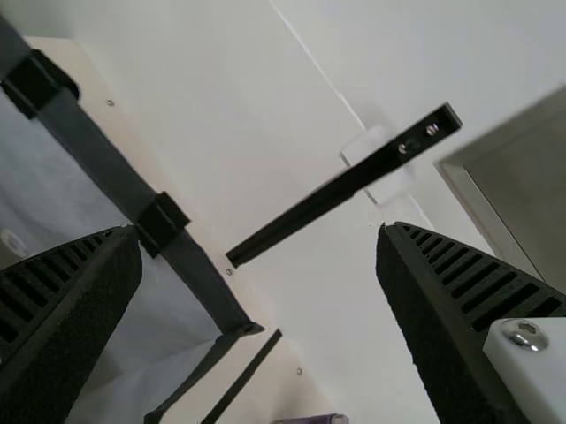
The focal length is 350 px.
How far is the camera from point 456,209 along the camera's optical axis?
0.633m

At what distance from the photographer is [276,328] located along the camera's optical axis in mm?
742

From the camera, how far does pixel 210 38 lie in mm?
574

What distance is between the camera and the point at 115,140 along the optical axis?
68.6 cm

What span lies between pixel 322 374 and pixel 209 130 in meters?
0.548

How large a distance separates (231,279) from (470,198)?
48.1 centimetres

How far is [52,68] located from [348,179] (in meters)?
0.411

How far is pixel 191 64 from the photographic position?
0.610 m

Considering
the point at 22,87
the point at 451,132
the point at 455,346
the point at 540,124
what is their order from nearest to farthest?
the point at 455,346 → the point at 22,87 → the point at 451,132 → the point at 540,124

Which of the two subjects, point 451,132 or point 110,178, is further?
point 451,132

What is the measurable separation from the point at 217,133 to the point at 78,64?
34.9 centimetres

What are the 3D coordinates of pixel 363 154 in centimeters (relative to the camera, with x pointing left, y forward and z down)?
(-11.4, 50.1, -8.3)

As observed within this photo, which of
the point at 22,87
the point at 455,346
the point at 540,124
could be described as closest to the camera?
the point at 455,346

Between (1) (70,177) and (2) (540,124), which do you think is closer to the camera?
(1) (70,177)

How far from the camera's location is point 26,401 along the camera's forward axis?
6.0cm

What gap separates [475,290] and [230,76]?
578 millimetres

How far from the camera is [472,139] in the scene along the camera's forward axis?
1.797ft

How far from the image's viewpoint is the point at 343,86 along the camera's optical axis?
0.594 meters

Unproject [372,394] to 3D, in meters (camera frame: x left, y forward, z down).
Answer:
(-0.176, 0.682, 0.362)

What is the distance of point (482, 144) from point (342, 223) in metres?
0.253

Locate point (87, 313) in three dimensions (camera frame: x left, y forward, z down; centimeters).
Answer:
(4.7, 8.2, 2.4)

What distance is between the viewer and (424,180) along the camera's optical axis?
2.098 ft
